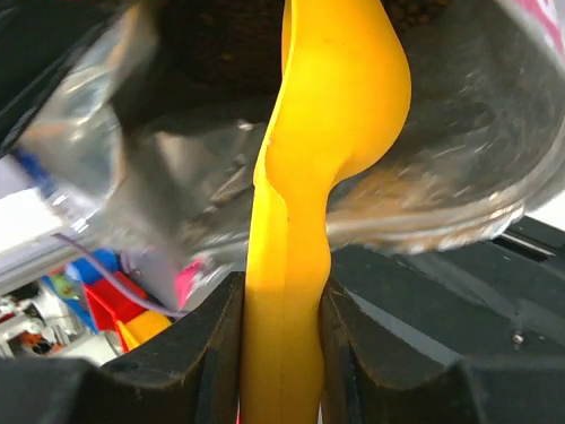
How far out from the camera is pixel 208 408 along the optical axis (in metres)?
0.066

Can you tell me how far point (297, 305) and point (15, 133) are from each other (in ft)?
0.373

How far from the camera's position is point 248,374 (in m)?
0.112

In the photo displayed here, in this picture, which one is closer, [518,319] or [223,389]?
[223,389]

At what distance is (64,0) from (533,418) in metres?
0.165

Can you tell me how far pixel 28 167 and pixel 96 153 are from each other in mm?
26

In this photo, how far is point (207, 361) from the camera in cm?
7.4

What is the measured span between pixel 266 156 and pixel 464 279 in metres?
0.320

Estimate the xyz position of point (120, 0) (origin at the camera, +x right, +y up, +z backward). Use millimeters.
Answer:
(-55, 72, -153)

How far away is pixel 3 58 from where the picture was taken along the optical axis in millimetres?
144

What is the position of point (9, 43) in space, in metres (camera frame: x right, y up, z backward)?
(-0.086, 0.053, -0.143)

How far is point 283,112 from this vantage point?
13.3cm

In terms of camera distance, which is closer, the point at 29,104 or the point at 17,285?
the point at 29,104

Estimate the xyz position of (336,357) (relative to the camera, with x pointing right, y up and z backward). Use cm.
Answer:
(1.0, -2.7, -8.1)

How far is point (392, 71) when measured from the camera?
0.150 m

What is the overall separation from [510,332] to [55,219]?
0.444 m

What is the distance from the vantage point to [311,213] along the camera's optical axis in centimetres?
12.8

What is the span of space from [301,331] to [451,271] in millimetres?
318

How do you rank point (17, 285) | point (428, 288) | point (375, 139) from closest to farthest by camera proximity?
point (375, 139) → point (428, 288) → point (17, 285)

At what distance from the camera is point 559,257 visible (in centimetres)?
32.8

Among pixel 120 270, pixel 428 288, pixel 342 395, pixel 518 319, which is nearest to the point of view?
pixel 342 395

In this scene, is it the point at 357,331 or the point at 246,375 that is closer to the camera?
the point at 357,331

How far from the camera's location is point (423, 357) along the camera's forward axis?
0.077 metres
